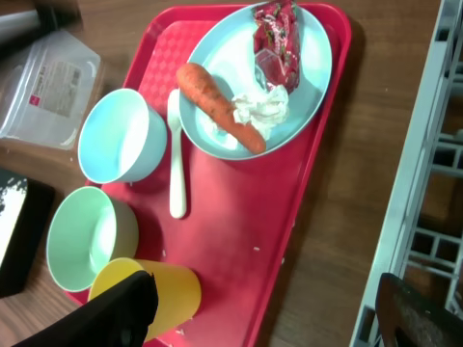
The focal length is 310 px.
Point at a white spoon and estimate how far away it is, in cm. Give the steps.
Pixel: (177, 174)
Opposite edges: (174, 90), (178, 218)
Size in pixels = √((178 − 174)² + (218 − 90)²) = 128 px
True size ≈ 15.8 cm
Depth = focal length × true size ÷ size in pixels = 310 × 15.8 ÷ 128 = 38.3 cm
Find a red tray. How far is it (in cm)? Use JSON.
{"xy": [226, 241], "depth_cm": 32.7}
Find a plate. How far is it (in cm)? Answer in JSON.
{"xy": [222, 53], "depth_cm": 38.6}
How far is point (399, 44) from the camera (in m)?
0.298
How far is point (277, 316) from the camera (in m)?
0.290
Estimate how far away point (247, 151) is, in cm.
32.6
